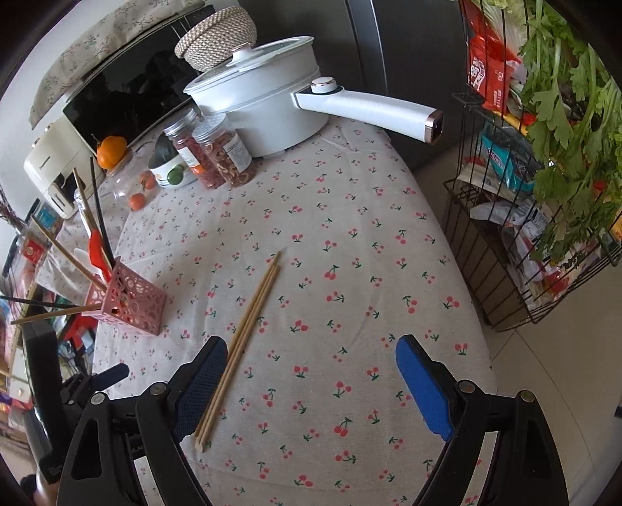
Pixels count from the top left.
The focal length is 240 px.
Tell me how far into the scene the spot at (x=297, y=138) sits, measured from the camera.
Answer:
35.0cm
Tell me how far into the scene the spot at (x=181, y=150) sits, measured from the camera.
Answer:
30.4cm
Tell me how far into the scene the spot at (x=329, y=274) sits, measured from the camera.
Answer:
25.2cm
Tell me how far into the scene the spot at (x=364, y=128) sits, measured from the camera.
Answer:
35.6cm
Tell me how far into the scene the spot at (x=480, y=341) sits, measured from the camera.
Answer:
17.9cm
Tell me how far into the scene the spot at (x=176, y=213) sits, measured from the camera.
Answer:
38.3cm
